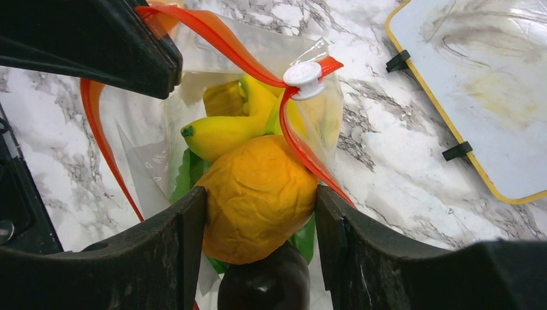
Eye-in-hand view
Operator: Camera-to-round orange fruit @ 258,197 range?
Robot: 12.6 cm.
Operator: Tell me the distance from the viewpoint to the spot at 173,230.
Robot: 9.1 cm.
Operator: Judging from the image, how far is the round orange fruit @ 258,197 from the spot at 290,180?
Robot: 1.7 cm.
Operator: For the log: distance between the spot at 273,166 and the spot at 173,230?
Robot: 5.6 cm.
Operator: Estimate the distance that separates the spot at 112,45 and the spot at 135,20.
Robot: 1.0 cm.
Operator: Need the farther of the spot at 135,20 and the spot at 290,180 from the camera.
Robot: The spot at 290,180.
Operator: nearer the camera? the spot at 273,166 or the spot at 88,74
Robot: The spot at 88,74.
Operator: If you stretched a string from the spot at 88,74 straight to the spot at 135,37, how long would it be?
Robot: 2.3 cm.
